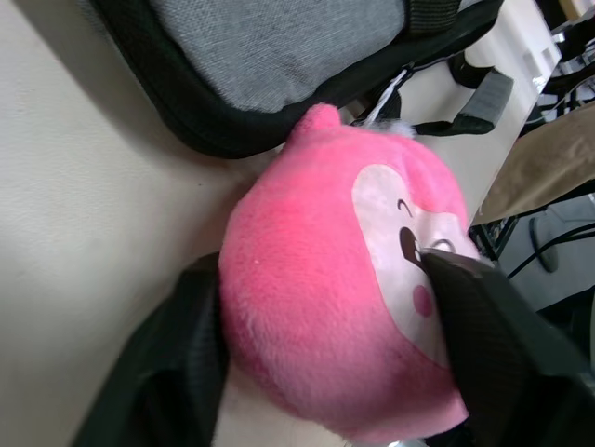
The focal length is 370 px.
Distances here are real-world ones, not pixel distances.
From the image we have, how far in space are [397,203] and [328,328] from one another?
0.141ft

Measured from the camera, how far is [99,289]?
9.0 cm

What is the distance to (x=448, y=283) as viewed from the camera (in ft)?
0.27

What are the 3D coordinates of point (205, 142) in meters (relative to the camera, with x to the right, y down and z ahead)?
(-0.026, -0.023, 0.104)

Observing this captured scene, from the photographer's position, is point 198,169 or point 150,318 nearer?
point 150,318

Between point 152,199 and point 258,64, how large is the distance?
0.05 m

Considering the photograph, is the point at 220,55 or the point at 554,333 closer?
the point at 554,333

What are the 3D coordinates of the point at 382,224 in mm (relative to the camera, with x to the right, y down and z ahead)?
(19, 0, 85)

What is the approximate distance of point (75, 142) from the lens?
0.10 meters

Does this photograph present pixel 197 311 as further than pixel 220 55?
No

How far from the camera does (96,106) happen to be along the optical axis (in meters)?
0.10

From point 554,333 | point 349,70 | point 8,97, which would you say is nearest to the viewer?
point 554,333

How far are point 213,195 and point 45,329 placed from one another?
5.5 centimetres

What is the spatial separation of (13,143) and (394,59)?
136 mm

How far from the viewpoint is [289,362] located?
0.214 ft

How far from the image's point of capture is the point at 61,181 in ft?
0.30

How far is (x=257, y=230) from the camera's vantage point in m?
0.07

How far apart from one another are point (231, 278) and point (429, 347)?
43mm

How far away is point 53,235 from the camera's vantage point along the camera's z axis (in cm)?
8.8

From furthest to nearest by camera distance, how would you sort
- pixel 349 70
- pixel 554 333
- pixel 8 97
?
1. pixel 349 70
2. pixel 8 97
3. pixel 554 333

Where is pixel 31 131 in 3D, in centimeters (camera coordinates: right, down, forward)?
(-6.7, -2.3, 9.0)

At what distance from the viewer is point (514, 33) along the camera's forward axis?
1.162ft

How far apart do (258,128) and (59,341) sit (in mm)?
73
